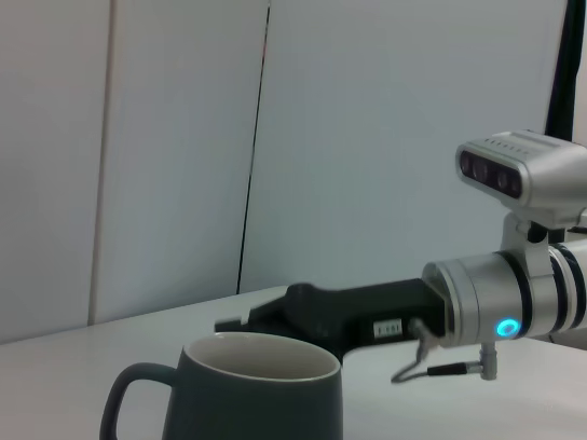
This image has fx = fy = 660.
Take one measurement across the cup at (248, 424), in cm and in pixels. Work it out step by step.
True size ≈ 12.2 cm
Opposite edges: (101, 424), (341, 424)
Apparent size = 341 - 101 = 240 px
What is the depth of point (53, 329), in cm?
63.4
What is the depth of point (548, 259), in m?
0.412
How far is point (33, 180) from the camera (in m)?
0.577
